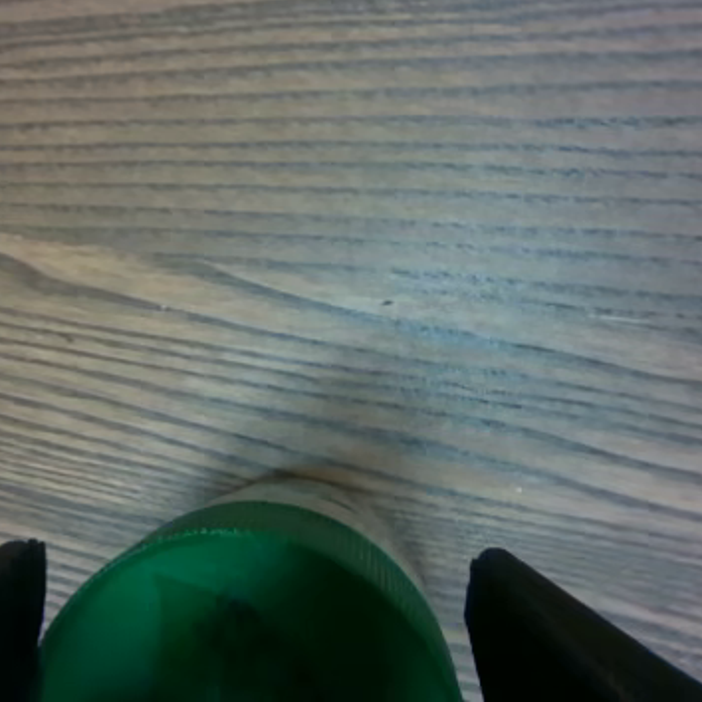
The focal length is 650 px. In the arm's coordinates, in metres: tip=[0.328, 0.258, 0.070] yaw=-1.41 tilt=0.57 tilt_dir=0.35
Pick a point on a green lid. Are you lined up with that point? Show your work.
Green lid: at (250, 613)
Going straight down, the gripper lands at: (261, 578)
Error right in the picture ≈ 0.000 m
Error up in the picture ≈ -0.001 m
Picture right, in the arm's axes = (cos(yaw), sin(yaw)) = (cos(-1.41), sin(-1.41)) = (0.160, -0.987)
Picture up, in the arm's axes = (-sin(yaw), cos(yaw)) = (0.987, 0.160)
Move = error right × picture right + error up × picture up = 0.000 × (0.160, -0.987) + (-0.001) × (0.987, 0.160) = (-0.001, 0.000) m
Goal = tip + move = (0.328, 0.258) + (-0.001, 0.000) = (0.327, 0.258) m
Distance to move = √((-0.001)² + 0.000²) = 0.001 m
Lined up (within 0.02 m)? 0.001 < 0.02, so yes
